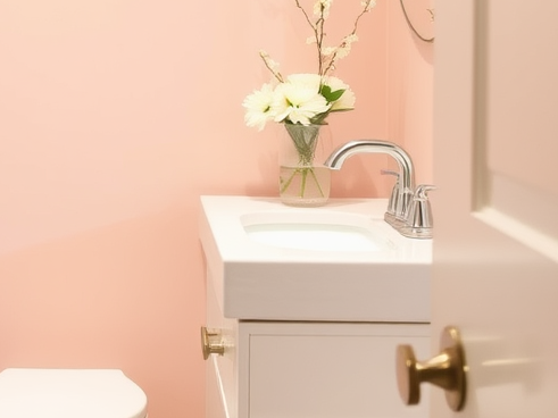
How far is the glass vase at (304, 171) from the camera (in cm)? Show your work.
Opposite edges: (300, 124), (300, 206)
Real size ≈ 17.6 cm
Size in the image = 206 - 124 = 82 px
Focal length ≈ 1180 px
Depth = focal length × real size / size in the image = 1180 × 17.6 / 82 = 253.3 cm
